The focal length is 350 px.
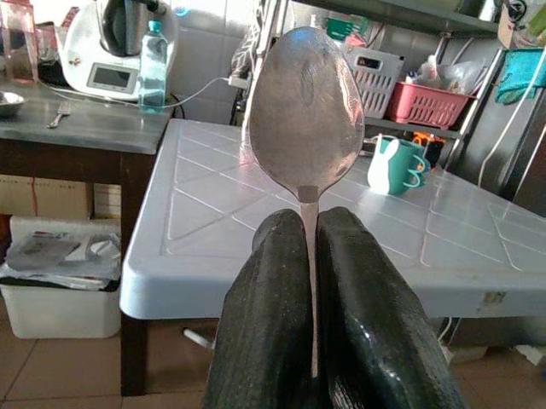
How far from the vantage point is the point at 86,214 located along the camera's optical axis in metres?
1.163

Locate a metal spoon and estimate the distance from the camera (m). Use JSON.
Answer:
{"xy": [305, 116], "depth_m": 0.119}

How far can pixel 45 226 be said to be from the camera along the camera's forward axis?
1121 millimetres

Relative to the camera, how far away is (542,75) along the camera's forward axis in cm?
94.9

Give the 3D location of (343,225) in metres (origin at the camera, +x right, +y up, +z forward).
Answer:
(0.017, -0.006, 0.084)

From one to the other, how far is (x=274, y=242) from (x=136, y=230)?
0.293 metres

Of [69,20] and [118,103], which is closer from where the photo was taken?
[118,103]

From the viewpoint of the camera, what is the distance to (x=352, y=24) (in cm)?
119.9

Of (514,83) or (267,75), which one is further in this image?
(514,83)

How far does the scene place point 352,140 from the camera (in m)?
0.119

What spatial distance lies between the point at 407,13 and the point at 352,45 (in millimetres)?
299

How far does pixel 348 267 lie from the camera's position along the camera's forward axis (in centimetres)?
6.6

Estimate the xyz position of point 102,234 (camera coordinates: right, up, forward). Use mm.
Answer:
(-565, -119, 1135)

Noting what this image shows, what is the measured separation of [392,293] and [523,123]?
1.209 m

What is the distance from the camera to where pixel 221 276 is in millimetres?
286

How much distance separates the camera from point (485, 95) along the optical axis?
1.126m

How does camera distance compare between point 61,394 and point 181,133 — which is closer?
point 181,133

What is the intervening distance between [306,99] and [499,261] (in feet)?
1.419
